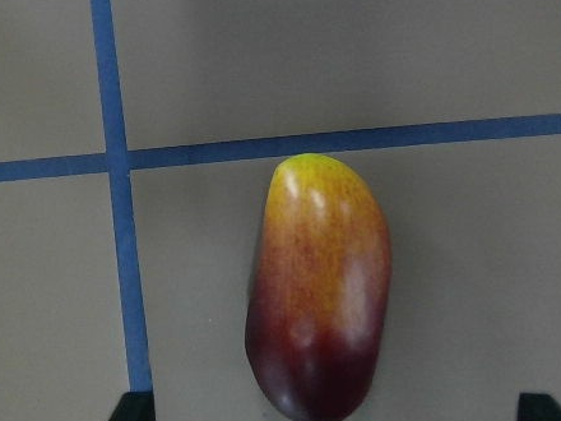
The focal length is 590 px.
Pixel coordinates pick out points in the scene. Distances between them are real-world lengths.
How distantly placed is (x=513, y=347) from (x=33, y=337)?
23.8 centimetres

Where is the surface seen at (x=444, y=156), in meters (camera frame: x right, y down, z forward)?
(0.079, -0.026, 0.287)

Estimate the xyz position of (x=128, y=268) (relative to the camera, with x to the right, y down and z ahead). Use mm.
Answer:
(-75, 29, 291)

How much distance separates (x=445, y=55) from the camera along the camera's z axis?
0.932 feet

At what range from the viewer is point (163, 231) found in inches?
11.40

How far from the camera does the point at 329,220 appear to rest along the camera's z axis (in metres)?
0.243

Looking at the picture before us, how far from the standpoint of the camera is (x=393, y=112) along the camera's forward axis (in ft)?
0.937

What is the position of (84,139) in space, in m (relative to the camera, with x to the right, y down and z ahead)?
(-0.095, -0.034, 0.287)

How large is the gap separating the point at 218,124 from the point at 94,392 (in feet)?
0.483

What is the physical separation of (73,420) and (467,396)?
0.649 ft

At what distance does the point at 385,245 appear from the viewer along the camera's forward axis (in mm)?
256

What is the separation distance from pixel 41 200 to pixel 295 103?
0.436 feet

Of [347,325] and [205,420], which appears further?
[205,420]

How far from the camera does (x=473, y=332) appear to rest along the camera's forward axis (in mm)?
293

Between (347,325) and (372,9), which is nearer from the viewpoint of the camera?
(347,325)

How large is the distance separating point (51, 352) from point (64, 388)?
0.063ft

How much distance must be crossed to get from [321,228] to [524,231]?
0.369 ft

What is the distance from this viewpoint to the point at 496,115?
286 millimetres

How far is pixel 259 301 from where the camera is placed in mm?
252

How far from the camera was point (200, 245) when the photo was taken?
29.0 cm
